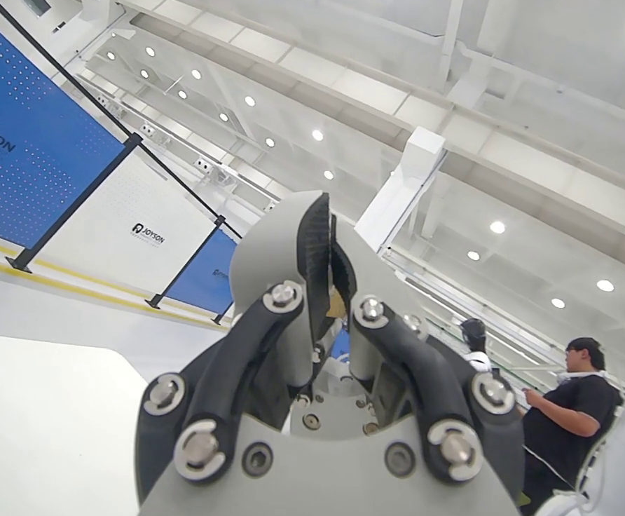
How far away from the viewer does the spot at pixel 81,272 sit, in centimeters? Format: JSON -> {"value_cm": 263.1}
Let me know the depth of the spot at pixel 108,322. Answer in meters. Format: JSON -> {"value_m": 2.476}
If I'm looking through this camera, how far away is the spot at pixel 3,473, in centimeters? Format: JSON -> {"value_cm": 33.9}
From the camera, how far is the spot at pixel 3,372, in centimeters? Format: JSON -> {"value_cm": 46.2}
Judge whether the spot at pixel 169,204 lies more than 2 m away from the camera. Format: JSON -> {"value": true}
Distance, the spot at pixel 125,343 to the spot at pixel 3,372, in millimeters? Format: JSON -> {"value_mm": 2150}
